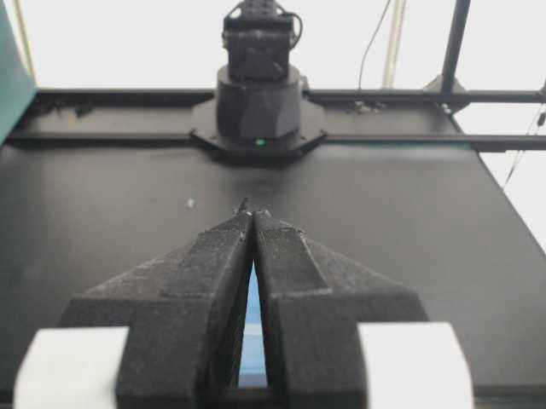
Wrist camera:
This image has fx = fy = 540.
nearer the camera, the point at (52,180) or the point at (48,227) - The point at (48,227)
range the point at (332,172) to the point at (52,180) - 33.5 cm
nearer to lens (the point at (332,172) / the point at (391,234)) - The point at (391,234)
